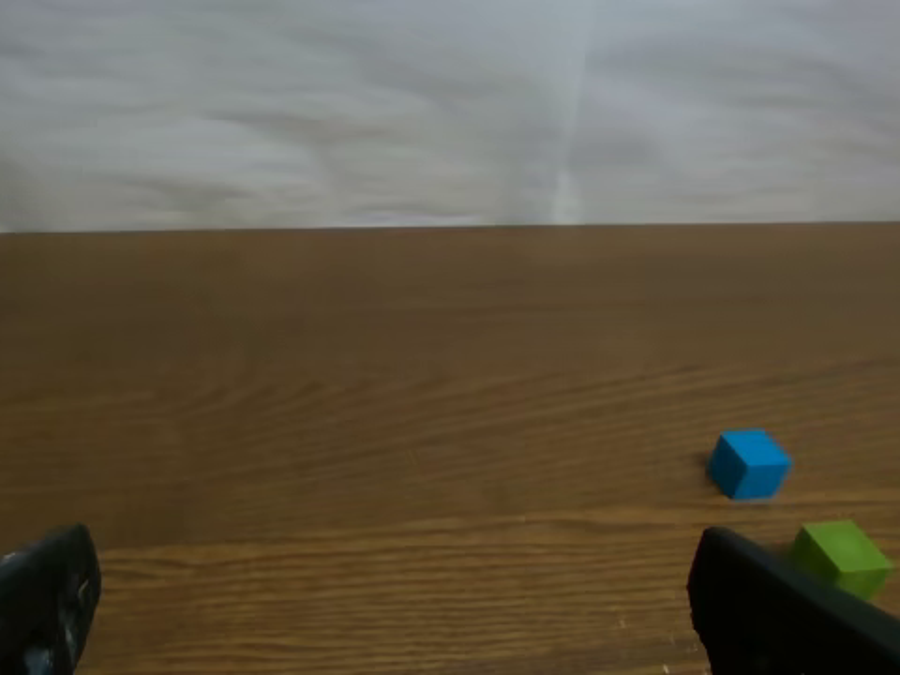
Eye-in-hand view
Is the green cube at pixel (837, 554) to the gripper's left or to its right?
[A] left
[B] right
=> B
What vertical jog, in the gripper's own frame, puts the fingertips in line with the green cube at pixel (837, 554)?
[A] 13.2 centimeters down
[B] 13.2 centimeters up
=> A
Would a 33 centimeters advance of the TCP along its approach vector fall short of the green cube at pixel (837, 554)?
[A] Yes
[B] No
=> B
